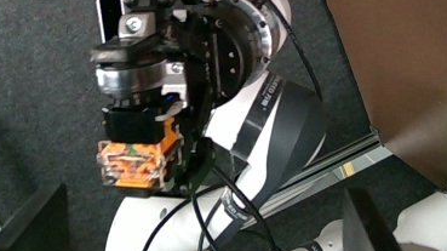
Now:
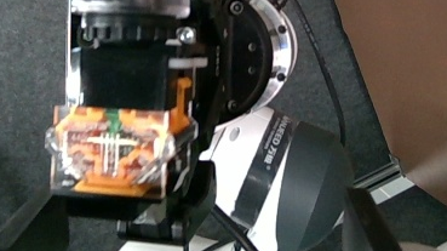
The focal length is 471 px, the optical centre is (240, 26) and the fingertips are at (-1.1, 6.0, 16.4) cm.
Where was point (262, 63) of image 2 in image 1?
[240, 65]
